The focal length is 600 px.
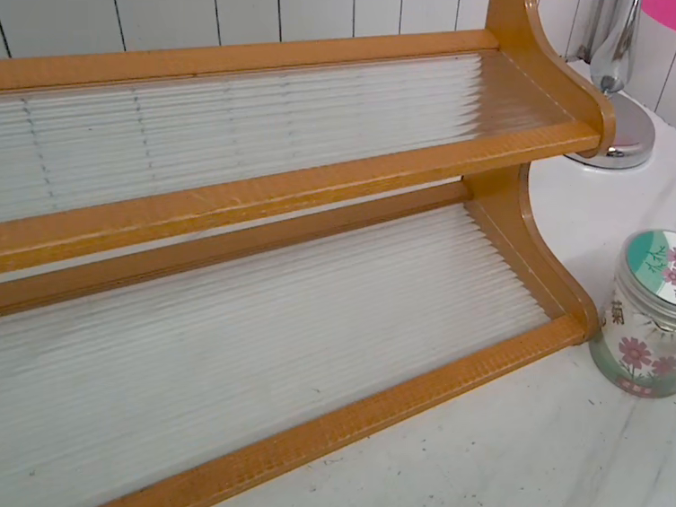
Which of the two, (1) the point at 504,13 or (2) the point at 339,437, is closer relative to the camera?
(2) the point at 339,437

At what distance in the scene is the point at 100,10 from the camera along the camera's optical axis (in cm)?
55.2

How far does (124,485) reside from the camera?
14.59 inches

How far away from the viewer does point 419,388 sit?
1.293ft

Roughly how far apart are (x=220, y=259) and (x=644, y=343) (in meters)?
0.306

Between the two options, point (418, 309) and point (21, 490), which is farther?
point (418, 309)

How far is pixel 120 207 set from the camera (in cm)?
29.2

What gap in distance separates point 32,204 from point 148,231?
50 mm

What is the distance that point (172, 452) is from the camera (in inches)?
15.07

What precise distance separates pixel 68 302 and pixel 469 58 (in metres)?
0.298

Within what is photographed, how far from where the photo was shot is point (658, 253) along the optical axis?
1.231ft

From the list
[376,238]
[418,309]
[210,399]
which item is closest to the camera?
[210,399]

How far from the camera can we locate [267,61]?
38.4cm

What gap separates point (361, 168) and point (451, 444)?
173mm

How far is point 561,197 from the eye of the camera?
21.90 inches

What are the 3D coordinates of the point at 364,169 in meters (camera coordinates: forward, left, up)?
(0.323, -0.016, 0.041)

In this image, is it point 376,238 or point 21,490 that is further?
point 376,238

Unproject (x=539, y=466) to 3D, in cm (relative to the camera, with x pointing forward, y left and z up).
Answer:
(36.6, -12.5, -12.6)

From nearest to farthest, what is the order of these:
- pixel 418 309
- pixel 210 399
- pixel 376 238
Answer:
pixel 210 399
pixel 418 309
pixel 376 238

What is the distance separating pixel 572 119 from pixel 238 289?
0.841 ft

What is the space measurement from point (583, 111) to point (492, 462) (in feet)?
0.703

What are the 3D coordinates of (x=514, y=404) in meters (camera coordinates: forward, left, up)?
(0.397, -0.119, -0.096)

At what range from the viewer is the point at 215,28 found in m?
0.601
